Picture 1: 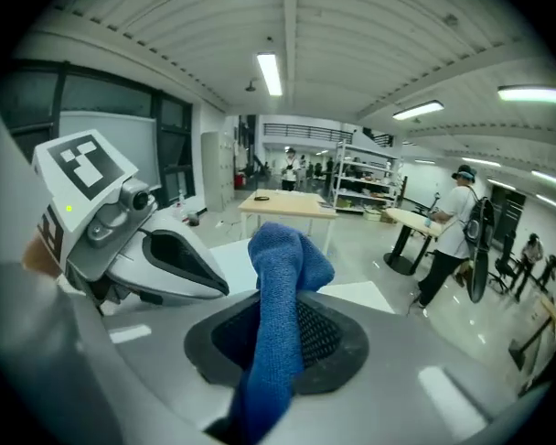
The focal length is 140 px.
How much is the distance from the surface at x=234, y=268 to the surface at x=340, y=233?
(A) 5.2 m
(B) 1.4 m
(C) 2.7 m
(C) 2.7 m
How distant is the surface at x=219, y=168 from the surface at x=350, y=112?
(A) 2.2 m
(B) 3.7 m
(B) 3.7 m
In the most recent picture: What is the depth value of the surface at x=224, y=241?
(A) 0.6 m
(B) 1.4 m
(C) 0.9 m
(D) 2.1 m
(D) 2.1 m
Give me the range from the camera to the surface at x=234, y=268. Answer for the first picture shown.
0.2 m
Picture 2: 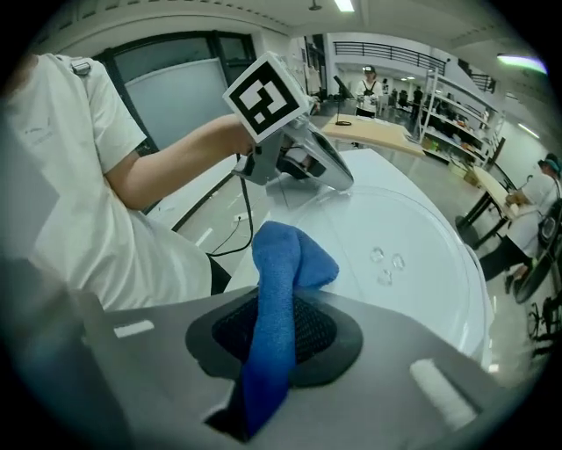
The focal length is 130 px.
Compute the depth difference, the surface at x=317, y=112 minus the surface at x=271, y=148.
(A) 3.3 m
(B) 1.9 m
(A) 3.3 m
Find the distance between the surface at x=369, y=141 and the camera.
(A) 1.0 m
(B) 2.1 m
(A) 1.0 m
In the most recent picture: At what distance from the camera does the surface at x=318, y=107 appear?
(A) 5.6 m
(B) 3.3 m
(B) 3.3 m
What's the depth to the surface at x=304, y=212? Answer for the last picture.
0.2 m
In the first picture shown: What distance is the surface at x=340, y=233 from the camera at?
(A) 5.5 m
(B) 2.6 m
(B) 2.6 m
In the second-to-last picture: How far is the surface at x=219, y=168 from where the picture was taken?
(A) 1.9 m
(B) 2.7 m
(B) 2.7 m
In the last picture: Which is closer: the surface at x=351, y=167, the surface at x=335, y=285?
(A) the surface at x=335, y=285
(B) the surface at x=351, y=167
(A) the surface at x=335, y=285
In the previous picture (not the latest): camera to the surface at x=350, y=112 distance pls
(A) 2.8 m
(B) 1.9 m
(A) 2.8 m
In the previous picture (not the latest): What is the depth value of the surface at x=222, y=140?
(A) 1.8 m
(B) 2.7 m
(B) 2.7 m
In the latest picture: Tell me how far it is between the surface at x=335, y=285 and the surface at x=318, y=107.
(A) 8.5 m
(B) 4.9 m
(B) 4.9 m
